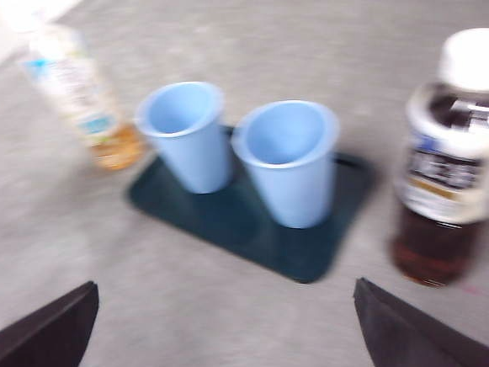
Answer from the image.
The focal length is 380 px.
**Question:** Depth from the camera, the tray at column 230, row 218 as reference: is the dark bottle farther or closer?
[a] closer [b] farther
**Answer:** [a] closer

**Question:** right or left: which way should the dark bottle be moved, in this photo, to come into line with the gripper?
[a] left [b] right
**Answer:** [a] left

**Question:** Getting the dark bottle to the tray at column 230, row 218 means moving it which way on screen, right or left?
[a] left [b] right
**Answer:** [a] left

